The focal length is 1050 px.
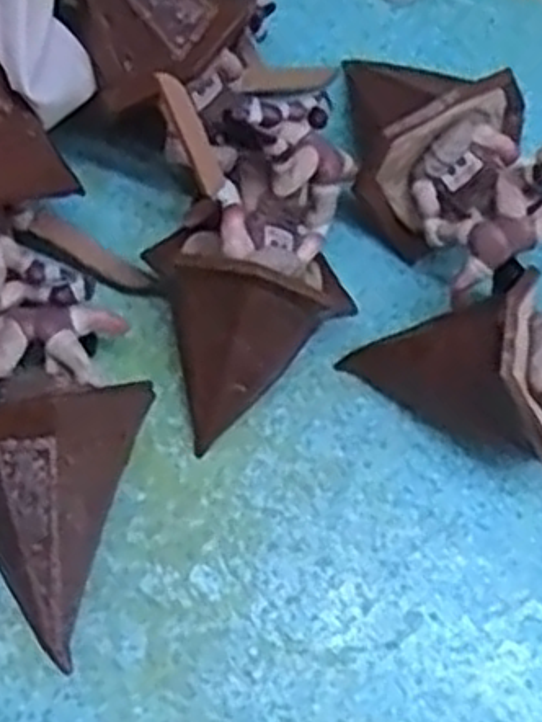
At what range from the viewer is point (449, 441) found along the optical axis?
0.361 m

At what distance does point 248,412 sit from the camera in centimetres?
35.1

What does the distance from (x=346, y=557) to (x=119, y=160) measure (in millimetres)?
154

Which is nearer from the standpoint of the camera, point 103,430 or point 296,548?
point 103,430

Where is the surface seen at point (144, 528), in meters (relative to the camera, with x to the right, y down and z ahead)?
(-0.041, 0.053, 0.339)

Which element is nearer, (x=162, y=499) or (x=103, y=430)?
(x=103, y=430)

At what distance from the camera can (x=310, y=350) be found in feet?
1.180

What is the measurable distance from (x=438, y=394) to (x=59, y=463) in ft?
0.447

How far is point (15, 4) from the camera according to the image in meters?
0.292

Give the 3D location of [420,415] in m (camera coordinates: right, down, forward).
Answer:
(0.049, 0.018, 0.361)

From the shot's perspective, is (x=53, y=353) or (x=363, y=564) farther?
(x=363, y=564)

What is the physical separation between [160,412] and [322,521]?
6.3 centimetres

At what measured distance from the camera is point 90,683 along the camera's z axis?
326 mm

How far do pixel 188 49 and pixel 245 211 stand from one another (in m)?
0.053

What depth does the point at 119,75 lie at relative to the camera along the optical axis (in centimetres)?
32.5

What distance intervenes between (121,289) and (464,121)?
0.414 ft

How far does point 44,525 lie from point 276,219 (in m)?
0.118

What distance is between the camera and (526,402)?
1.027 feet

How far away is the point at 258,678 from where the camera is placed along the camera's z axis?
13.12 inches

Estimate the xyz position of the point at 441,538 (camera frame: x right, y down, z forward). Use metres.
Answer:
(0.054, 0.056, 0.352)

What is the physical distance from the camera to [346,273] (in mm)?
369
